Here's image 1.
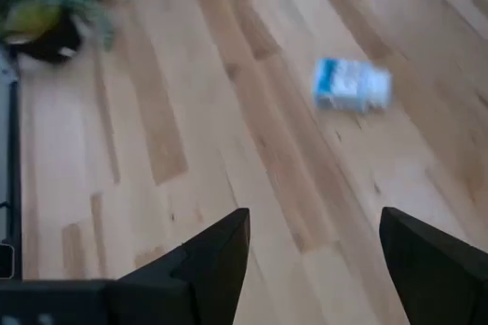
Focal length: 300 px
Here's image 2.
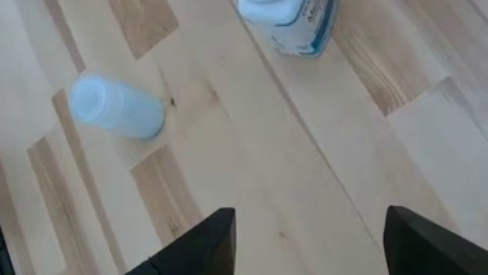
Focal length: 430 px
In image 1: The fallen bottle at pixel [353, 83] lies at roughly 33.1cm from the camera.
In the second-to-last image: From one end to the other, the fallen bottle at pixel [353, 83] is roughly 8.4cm.
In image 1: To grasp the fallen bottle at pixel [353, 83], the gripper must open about 5.3cm.
